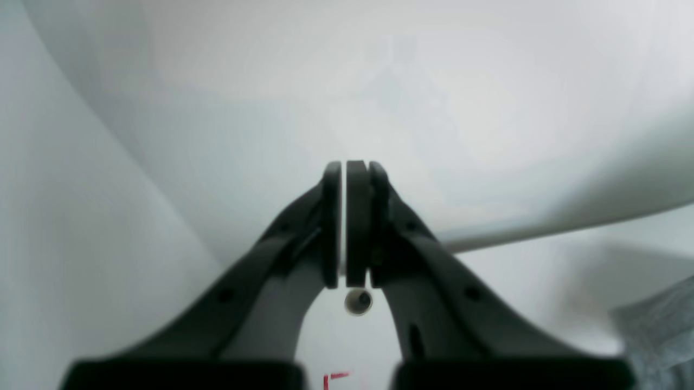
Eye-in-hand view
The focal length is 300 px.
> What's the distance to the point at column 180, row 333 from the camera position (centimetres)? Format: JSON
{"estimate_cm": 5.4}
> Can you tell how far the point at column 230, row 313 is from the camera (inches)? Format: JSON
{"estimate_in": 2.3}
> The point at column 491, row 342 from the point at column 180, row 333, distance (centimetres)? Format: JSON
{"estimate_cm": 5.6}
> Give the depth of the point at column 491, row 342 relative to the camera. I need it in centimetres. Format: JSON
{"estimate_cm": 5.2}
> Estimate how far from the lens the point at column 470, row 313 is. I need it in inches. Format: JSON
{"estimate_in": 2.3}
